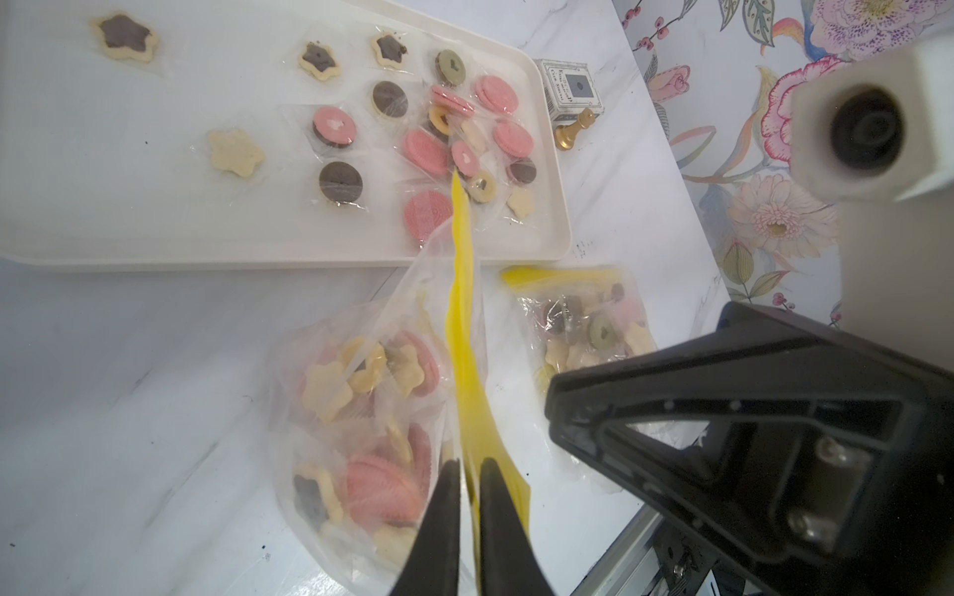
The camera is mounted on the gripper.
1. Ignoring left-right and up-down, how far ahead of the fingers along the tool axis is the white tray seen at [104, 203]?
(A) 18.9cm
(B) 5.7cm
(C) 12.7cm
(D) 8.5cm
(C)
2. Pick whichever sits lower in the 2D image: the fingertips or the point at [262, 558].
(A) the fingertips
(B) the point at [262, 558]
(B)
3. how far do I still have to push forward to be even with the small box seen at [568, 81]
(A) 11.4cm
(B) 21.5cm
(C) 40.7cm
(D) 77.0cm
(C)
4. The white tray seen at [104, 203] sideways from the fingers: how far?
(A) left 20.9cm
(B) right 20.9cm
(A)
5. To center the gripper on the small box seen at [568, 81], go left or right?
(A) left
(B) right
(B)
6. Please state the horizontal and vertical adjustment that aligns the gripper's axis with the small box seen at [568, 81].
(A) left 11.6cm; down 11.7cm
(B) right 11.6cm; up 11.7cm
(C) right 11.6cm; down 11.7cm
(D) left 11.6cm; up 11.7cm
(B)
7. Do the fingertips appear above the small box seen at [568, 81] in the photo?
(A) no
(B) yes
(A)
